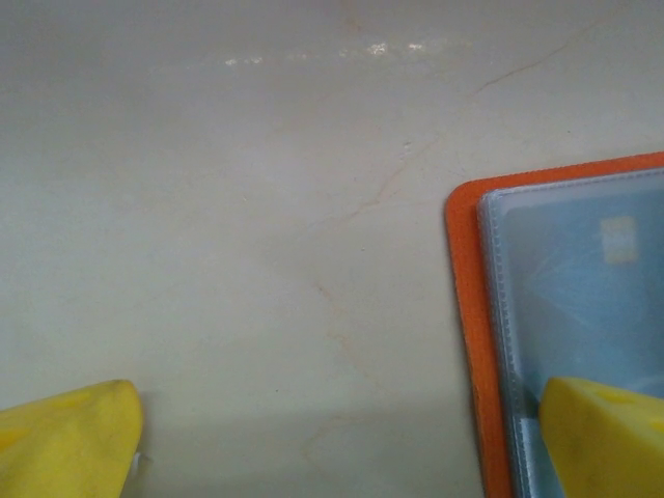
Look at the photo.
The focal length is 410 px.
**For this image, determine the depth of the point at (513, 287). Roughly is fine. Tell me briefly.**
I'd estimate 10 centimetres.

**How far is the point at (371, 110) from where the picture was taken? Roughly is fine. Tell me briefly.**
The depth is 10 centimetres.

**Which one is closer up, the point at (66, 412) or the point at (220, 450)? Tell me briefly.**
Should be the point at (66, 412).

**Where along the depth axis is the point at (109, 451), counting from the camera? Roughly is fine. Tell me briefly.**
That's 8 centimetres.

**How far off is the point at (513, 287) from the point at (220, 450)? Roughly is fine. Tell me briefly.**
Estimated: 8 centimetres.

